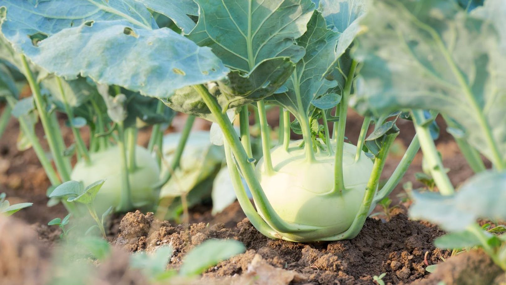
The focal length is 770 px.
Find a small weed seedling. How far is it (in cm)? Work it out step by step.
Location: (82, 197)
Edges: (63, 183), (105, 216)
Apparent size = sqrt((105 - 63)**2 + (216 - 183)**2) = 53 px
Actual size ~ 4.3 cm
Distance = focal length * actual size / apparent size = 770 * 4.3 / 53 = 62.5 cm
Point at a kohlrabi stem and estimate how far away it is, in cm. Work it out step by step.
Location: (247, 168)
Edges: (198, 86), (287, 231)
Apparent size = sqrt((287 - 198)**2 + (231 - 86)**2) = 170 px
Actual size ~ 12.8 cm
Distance = focal length * actual size / apparent size = 770 * 12.8 / 170 = 58.0 cm
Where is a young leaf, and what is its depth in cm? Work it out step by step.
Location: (310, 68)
Edges: (294, 113), (324, 19)
Apparent size = sqrt((324 - 294)**2 + (113 - 19)**2) = 99 px
Actual size ~ 7.9 cm
Distance = focal length * actual size / apparent size = 770 * 7.9 / 99 = 61.4 cm
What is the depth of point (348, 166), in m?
0.63
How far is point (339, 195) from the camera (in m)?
0.62
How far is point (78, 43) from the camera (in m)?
0.54
